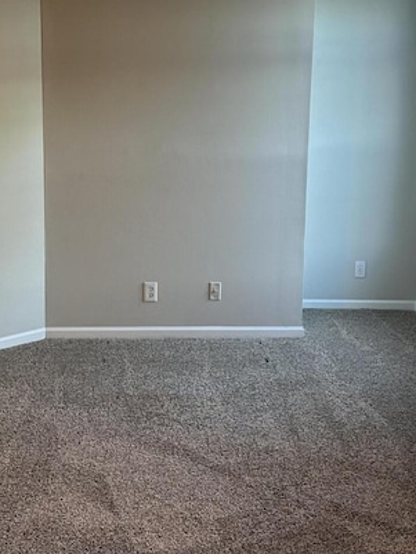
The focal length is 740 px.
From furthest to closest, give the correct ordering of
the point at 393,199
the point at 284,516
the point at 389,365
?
the point at 393,199, the point at 389,365, the point at 284,516

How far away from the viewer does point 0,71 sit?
432 cm

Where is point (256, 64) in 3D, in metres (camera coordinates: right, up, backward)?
(0.30, 1.33, -4.54)

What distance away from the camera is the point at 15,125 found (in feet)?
14.6

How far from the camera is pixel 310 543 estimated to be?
265cm

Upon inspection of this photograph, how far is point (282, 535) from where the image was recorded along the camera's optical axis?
270 centimetres

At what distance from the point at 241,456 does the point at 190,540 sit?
0.67 meters

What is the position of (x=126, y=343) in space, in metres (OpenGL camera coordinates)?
(-0.52, -0.42, -4.79)

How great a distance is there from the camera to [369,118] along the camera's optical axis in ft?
17.2

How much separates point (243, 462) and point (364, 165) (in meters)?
2.81

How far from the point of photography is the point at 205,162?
4.67m

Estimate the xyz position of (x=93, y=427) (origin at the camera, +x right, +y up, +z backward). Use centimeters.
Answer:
(-54, -71, -356)

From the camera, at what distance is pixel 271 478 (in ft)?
10.2

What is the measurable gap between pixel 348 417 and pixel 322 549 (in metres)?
1.15

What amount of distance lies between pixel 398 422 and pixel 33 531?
1.83 metres

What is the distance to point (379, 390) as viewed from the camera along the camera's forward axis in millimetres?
4055

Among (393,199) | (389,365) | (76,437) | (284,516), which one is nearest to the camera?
(284,516)

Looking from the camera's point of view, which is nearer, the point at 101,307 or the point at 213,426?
the point at 213,426

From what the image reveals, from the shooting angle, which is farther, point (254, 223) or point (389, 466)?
point (254, 223)

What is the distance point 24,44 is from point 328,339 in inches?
105

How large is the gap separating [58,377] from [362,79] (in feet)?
9.65

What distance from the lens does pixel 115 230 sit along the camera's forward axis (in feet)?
15.6
